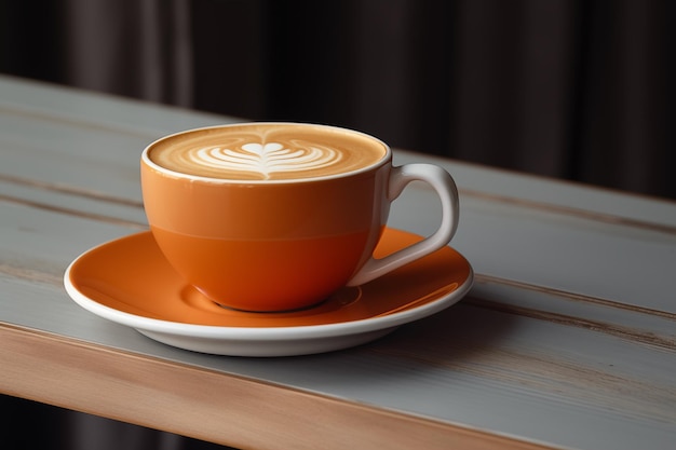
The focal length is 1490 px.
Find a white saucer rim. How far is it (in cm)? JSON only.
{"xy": [261, 332], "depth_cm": 53.2}
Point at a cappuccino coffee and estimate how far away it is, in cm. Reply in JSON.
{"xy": [267, 151], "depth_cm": 58.8}
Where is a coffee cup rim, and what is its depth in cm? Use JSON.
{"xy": [266, 181], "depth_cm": 55.1}
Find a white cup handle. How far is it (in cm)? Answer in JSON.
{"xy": [427, 243], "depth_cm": 59.3}
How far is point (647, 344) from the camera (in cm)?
59.0
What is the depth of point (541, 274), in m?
0.672
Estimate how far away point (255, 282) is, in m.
0.567
